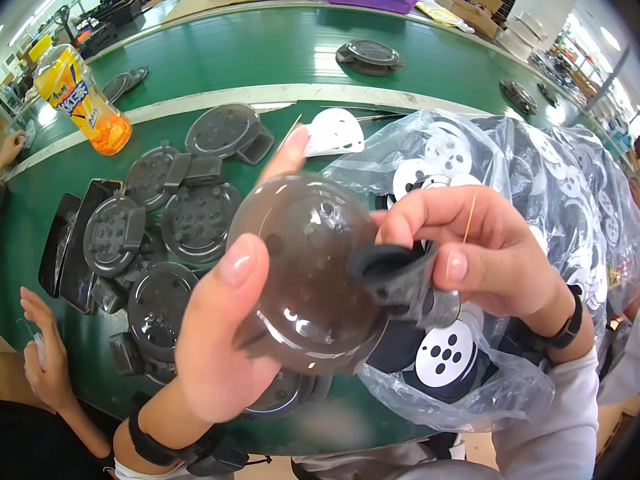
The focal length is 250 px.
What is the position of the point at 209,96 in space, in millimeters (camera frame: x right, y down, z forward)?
(-152, -202, 278)

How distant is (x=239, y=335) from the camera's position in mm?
76

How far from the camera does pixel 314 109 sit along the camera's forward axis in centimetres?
27.5

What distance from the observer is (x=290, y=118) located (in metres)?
0.270

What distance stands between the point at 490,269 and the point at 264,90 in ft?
1.070

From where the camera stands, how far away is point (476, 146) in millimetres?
249

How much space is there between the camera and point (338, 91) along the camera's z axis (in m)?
0.290

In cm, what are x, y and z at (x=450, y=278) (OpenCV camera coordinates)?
(4.7, 1.4, 7.9)

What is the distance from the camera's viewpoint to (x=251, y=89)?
0.284 m

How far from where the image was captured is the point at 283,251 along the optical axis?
0.095 meters

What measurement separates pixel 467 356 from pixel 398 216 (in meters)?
0.174

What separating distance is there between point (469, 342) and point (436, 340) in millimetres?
41

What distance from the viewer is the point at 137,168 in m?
0.234

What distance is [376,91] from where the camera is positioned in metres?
0.294

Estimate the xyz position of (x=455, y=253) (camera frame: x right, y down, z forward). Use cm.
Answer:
(4.9, 0.5, 7.9)
